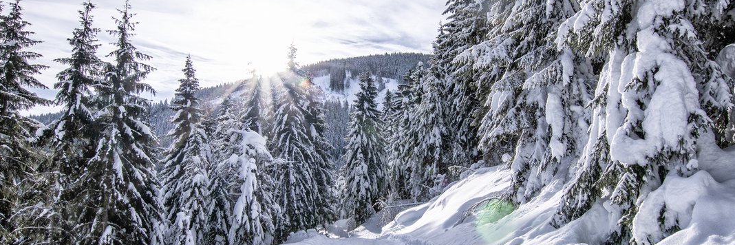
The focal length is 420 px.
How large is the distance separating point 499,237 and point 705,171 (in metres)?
4.93

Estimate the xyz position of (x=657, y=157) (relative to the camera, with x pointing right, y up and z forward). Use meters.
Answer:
(4.37, -0.52, 6.07)

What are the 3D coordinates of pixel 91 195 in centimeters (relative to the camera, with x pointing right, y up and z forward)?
(-964, -259, 1519)

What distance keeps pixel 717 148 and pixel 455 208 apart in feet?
35.9

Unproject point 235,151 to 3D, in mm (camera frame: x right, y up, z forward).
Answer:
(-6644, -1475, 21695)

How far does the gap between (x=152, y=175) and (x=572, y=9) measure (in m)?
16.0

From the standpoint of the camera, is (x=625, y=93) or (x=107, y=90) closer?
(x=625, y=93)

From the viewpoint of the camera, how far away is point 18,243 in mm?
16566

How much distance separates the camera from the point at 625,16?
7.23 metres

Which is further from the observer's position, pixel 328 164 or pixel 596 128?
pixel 328 164

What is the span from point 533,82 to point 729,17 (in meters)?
4.30

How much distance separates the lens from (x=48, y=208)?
48.4ft

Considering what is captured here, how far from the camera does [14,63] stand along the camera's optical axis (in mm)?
14857

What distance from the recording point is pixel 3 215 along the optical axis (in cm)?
1479

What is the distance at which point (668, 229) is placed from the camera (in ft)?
18.8

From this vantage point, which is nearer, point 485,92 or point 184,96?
point 485,92

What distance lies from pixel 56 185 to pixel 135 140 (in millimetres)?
2810

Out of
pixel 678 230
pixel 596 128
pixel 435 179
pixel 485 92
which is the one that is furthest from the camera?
pixel 435 179

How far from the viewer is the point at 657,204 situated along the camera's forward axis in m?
5.86

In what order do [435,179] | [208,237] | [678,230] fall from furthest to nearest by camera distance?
[435,179] → [208,237] → [678,230]

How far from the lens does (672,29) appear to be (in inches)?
241

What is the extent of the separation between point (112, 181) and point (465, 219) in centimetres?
1246

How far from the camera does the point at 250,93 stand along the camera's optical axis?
105 feet
